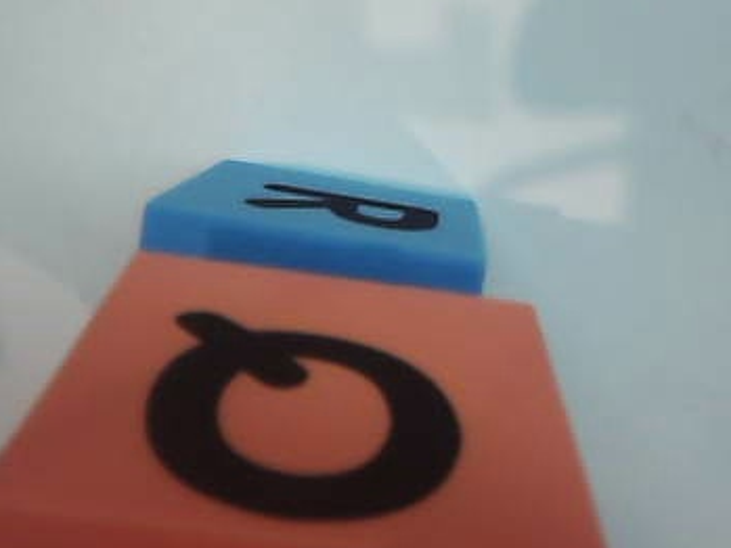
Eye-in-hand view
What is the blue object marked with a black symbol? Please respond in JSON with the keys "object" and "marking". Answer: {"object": "block", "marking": "letter R"}
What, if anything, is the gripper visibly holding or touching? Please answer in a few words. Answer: No gripper contact is visible.
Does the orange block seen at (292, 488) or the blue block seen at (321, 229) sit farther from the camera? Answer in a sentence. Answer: Between the orange block seen at (292, 488) and the blue block seen at (321, 229), the object deeper in the scene is the blue block.
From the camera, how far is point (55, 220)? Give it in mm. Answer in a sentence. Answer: Seen from the camera, point (55, 220) lies at a depth of 189 mm.
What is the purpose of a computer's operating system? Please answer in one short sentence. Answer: An operating system manages a computer's hardware and allows other programs to run.
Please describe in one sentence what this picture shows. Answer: The picture shows a close view of a reddish-orange block marked with a black letter Q and a blue block marked with a black letter R, set against a pale, glossy surface with soft reflections.
